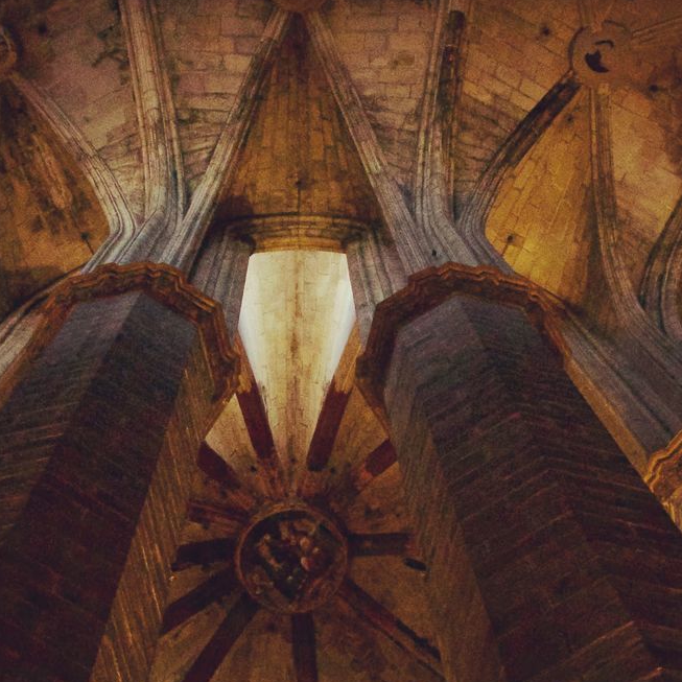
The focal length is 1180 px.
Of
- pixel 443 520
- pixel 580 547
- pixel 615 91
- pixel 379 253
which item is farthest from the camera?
pixel 615 91

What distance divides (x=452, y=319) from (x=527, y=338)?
46 cm

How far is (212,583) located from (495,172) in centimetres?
509

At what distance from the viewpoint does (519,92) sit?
10893 mm

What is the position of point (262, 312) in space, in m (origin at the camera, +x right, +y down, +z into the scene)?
(-0.84, -0.30, 12.53)

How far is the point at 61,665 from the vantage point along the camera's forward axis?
13.0 feet

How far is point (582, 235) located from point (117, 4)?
16.0 feet

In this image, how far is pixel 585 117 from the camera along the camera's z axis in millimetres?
11066

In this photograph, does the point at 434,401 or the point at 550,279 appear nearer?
the point at 434,401

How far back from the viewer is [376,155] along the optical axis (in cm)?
997

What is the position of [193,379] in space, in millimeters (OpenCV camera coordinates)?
(-879, 229, 6994)

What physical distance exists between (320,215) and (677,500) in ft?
14.6

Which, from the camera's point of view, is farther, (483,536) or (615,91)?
(615,91)

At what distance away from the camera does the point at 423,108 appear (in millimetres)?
10369

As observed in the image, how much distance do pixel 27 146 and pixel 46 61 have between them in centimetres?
88

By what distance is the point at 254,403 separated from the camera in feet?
39.2

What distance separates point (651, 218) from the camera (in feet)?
36.1

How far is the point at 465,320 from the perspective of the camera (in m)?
6.93

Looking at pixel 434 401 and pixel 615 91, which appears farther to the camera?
pixel 615 91

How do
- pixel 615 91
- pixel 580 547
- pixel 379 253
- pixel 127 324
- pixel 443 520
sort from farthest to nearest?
pixel 615 91
pixel 379 253
pixel 127 324
pixel 443 520
pixel 580 547

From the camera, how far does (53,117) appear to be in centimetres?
1072

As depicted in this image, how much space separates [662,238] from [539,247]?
43.3 inches

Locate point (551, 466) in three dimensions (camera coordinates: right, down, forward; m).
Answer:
(0.90, 0.53, 5.10)
